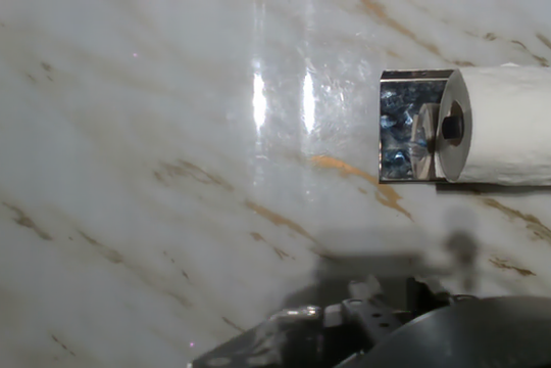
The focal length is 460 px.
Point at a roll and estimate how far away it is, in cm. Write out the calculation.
Pixel: (533, 131)
Edges: (532, 67), (532, 184)
Size in the image = 184 - 67 = 117 px
Real size ~ 8.5 cm
Distance = focal length * real size / size in the image = 460 * 8.5 / 117 = 33.4 cm
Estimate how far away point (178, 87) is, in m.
0.427
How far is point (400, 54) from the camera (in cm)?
42.5
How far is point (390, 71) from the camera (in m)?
0.425
